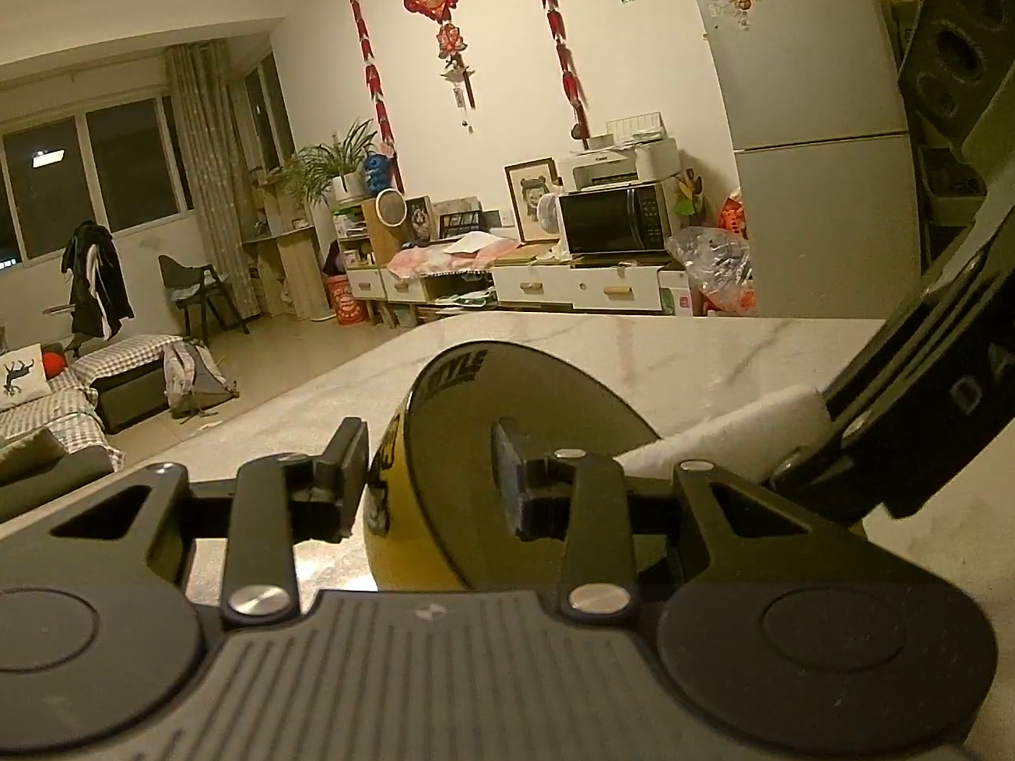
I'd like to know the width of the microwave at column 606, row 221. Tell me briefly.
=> That'd be about 0.25 meters.
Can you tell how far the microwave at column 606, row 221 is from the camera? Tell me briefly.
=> The microwave at column 606, row 221 sits about 2.11 meters away.
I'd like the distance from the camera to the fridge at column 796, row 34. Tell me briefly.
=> The depth is 1.22 meters.
